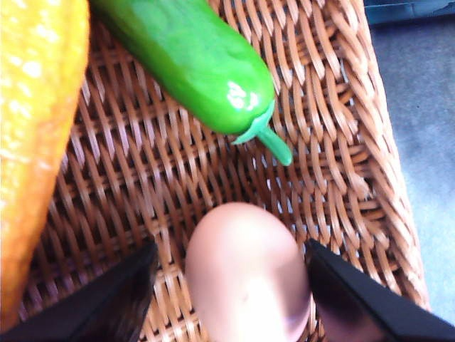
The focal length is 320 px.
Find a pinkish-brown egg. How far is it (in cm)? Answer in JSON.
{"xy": [245, 274], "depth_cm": 10.1}
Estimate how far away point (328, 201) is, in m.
0.128
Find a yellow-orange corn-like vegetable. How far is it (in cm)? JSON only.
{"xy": [28, 142], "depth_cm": 7.8}
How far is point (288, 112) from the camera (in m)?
0.126
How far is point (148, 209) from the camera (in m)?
0.130
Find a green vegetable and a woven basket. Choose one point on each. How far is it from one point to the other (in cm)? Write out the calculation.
Green vegetable: pixel (191, 64), depth ≈ 10.3 cm
Woven basket: pixel (341, 142), depth ≈ 11.9 cm
Offset in the image plane ≈ 5.8 cm
Depth offset = 11.9 - 10.3 = 1.6 cm
Straight-line distance = sqrt(offset in the image plane^2 + depth offset^2) = sqrt(5.8^2 + 1.6^2) = 6.0 cm
